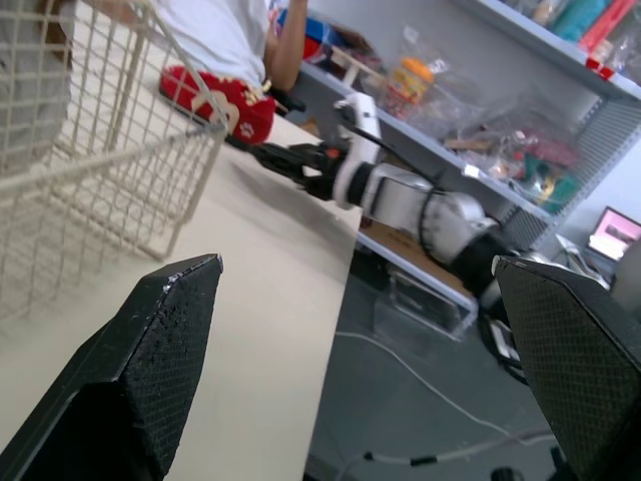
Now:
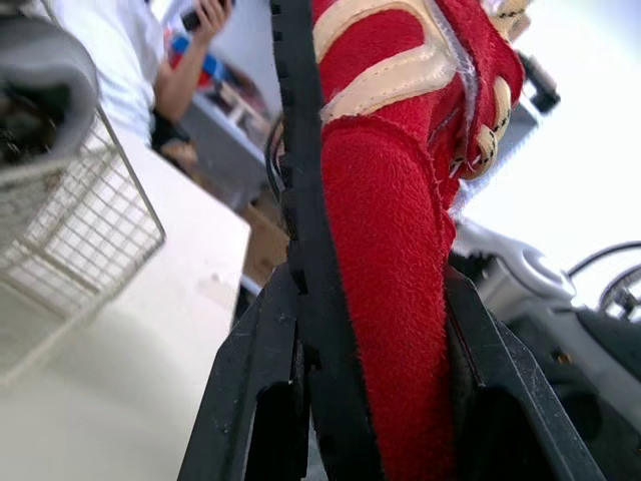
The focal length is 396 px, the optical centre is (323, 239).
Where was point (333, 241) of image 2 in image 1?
moved
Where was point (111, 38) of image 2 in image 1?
[216, 16]
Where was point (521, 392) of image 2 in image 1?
on the gripper
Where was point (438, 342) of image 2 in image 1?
on the gripper
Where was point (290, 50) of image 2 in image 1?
moved
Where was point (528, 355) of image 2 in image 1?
on the gripper
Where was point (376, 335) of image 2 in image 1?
moved
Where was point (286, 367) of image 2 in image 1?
on the gripper
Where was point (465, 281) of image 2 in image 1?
on the gripper
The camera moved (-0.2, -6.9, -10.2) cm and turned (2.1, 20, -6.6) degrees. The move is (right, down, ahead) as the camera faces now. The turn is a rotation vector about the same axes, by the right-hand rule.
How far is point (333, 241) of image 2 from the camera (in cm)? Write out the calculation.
Match in image 1: it moved, so can't triangulate
Depth by eye ≈ 6.7 cm
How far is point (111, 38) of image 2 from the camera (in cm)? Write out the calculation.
Match in image 1: (216, 16)
Lens distortion: small
Corrected for the turn = (216, 16) rotated by (-2.1, -20, 6.6) degrees = (82, -20)
Disparity in y = -20 − 38 = -58 px
Pixels from centre = -20 − 239 = -259 px
Depth = (focal length × move down − pixels from centre × move ahead) / disparity = (396 × (-6.9) − (-259) × (-10.2)) / (-58) = (-2732.4 − 2641.8) / (-58) = -5374.2 / (-58) = 92.7 cm
